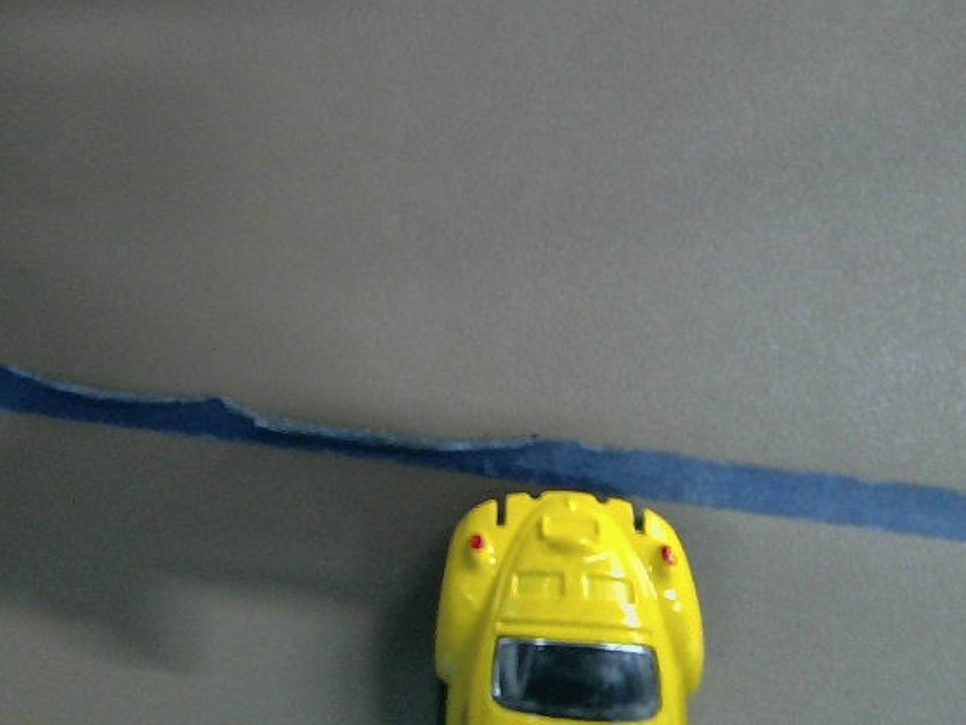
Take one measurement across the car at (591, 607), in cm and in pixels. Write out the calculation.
Physical size ≈ 4.5 cm
Endpoints: (439, 607), (699, 607)
Apparent size = 699 - 439 = 260 px
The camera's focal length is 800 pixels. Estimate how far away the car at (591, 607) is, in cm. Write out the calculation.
Depth = focal length × physical size / apparent size = 800 × 4.5 / 260 = 13.8 cm
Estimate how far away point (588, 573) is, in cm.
13.5
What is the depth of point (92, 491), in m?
0.169
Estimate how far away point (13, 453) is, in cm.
16.9
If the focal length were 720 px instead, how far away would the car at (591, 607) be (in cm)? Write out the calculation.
Depth = focal length × physical size / apparent size = 720 × 4.5 / 260 = 12.5 cm
